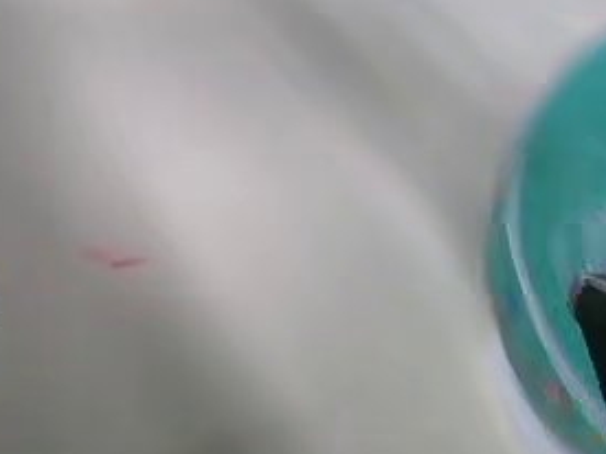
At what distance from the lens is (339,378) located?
0.316m

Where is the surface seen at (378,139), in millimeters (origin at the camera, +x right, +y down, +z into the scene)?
(35, -42, 422)

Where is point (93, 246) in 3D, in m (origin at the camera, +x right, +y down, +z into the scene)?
(-0.082, 0.008, 0.327)

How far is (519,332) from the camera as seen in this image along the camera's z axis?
0.267 metres

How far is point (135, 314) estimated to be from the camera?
12.19 inches

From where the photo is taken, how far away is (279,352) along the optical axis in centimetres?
31.7

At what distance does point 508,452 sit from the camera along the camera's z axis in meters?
0.313

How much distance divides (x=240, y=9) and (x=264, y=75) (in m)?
0.059

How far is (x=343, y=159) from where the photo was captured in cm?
40.5

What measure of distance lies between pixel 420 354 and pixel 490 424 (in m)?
0.036

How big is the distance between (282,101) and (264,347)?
151 mm

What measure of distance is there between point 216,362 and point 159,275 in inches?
1.73

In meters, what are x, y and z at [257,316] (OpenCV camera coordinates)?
(-0.018, 0.034, 0.326)

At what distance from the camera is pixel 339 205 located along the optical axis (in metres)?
0.382

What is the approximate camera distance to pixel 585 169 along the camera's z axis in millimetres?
249

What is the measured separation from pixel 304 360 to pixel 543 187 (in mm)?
109

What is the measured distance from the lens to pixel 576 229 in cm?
24.4

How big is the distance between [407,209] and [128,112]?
13.3 centimetres
